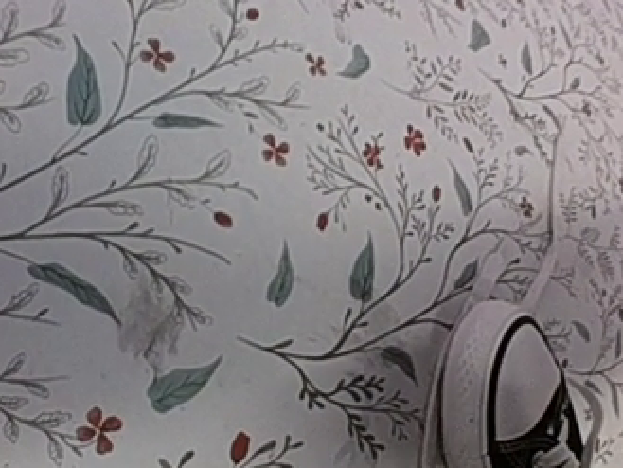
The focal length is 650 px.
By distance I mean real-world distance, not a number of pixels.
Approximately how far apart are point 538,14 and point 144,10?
356 millimetres

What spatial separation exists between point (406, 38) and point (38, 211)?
230 millimetres

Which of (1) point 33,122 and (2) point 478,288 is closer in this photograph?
(1) point 33,122

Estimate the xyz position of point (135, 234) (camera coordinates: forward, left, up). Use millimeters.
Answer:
(216, 60, 0)

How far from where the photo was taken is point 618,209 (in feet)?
1.60

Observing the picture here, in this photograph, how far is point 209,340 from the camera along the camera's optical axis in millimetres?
226

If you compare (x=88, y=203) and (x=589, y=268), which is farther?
(x=589, y=268)

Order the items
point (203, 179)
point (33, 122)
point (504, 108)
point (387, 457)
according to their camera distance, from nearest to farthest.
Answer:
point (33, 122), point (203, 179), point (387, 457), point (504, 108)

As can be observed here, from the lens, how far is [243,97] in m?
0.26

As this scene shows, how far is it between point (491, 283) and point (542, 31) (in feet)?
0.79

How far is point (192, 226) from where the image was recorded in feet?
0.76

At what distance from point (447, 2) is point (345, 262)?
206 mm

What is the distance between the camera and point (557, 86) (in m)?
0.46

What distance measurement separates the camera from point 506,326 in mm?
280

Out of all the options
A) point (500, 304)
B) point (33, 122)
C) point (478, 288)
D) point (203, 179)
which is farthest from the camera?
point (478, 288)

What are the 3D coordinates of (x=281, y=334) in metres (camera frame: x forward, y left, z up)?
(0.247, 0.011, -0.039)

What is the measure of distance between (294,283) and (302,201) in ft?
0.12

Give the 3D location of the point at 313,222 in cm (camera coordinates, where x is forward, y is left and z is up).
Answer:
(27.0, -0.1, 0.5)

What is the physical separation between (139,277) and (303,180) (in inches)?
3.49

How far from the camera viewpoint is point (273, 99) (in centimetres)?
27.2

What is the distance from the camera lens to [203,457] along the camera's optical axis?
0.701ft

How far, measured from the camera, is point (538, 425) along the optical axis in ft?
0.92
